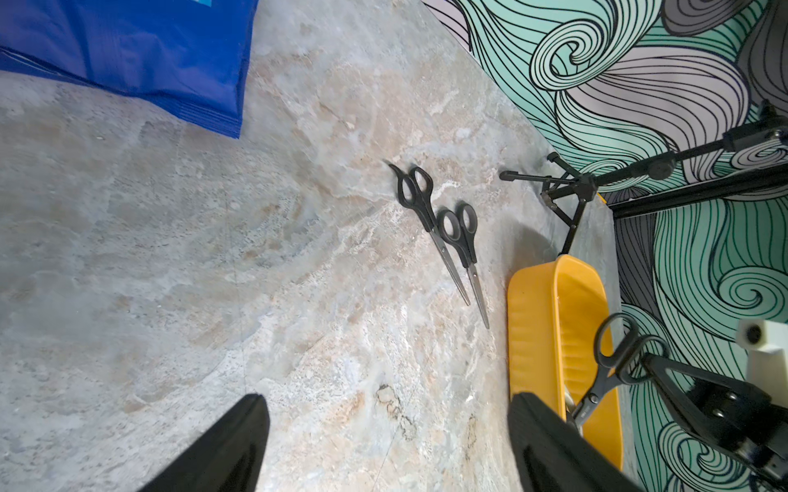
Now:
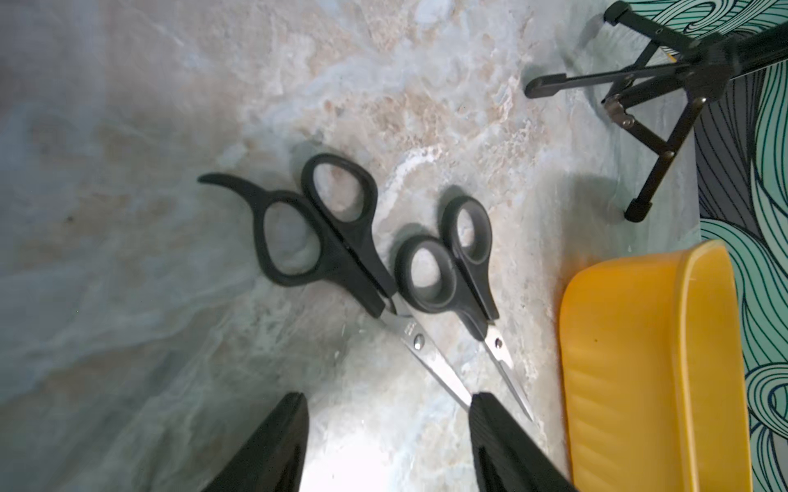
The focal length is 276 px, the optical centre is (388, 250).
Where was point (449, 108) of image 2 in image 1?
[464, 170]
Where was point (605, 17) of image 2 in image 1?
[547, 158]
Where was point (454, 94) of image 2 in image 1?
[467, 165]
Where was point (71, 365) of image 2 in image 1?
[354, 195]
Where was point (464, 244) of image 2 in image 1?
[465, 222]
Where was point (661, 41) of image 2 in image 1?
[570, 172]
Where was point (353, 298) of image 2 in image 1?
[421, 221]
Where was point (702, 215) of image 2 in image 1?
[625, 301]
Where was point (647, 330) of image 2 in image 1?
[543, 281]
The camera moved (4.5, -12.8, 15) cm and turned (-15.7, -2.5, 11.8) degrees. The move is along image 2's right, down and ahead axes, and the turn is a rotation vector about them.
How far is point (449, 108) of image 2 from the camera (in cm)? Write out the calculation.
Match in image 1: (464, 170)
Lens distortion: small, but non-square pixels can throw off triangulation
Estimated depth ≈ 14.8 cm
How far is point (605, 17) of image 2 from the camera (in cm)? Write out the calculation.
Match in image 1: (547, 158)
Lens distortion: small, but non-square pixels can throw off triangulation
Estimated depth ≈ 26.6 cm
